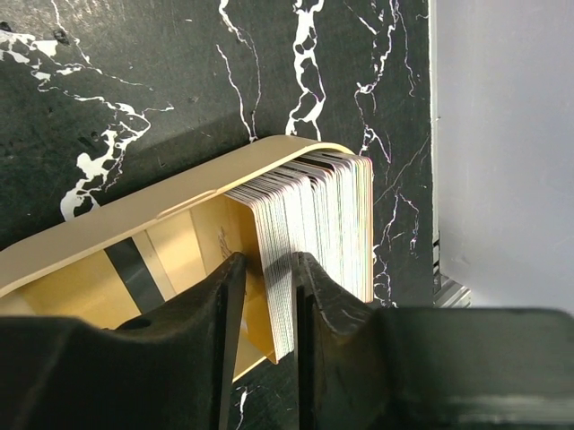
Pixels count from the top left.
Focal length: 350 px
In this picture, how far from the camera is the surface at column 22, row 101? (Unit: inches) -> 5.1
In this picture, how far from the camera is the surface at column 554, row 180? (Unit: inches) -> 10.8
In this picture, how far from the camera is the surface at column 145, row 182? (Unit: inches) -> 6.5
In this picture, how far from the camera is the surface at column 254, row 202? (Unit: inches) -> 5.2
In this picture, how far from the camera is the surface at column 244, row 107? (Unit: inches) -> 7.2
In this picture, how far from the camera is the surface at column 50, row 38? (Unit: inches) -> 5.0
